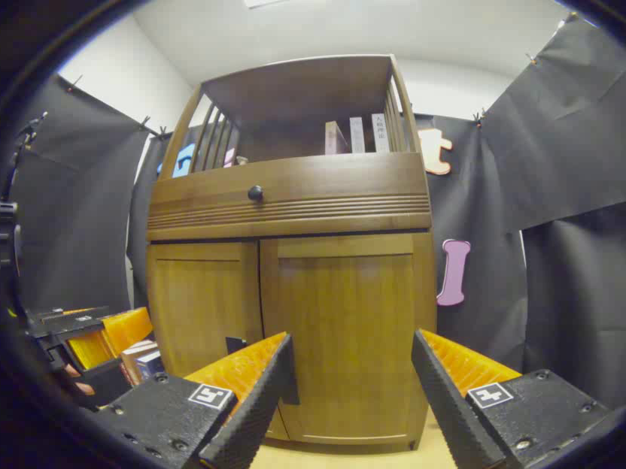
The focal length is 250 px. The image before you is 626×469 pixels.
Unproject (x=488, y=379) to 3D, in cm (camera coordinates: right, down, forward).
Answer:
(6.8, 6.8, 6.0)

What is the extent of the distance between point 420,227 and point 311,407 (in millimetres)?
376

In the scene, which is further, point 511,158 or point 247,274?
point 511,158

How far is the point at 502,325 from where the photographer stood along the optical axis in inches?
27.13

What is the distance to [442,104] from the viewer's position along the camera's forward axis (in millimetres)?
1030

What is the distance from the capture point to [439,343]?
10.8cm

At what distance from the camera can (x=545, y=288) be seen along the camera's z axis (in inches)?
20.02

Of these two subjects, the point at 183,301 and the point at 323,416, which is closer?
the point at 323,416

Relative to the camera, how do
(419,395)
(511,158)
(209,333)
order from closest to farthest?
1. (419,395)
2. (209,333)
3. (511,158)

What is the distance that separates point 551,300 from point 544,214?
33.6 centimetres

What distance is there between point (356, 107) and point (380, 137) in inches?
6.56

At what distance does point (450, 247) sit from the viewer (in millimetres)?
835

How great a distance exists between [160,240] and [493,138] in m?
1.315

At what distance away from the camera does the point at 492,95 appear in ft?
3.160

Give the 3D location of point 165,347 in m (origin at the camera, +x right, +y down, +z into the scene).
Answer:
(-0.311, 0.250, 0.369)

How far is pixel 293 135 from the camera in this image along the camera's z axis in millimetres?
774

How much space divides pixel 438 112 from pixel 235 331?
1.394 meters

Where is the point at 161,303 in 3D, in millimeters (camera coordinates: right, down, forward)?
(-301, 145, 383)

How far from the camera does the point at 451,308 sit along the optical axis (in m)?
0.790

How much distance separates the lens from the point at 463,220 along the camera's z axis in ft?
2.771

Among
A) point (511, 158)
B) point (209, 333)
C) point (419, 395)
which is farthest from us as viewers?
point (511, 158)

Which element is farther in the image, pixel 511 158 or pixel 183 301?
pixel 511 158

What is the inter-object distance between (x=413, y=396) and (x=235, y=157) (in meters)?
0.891
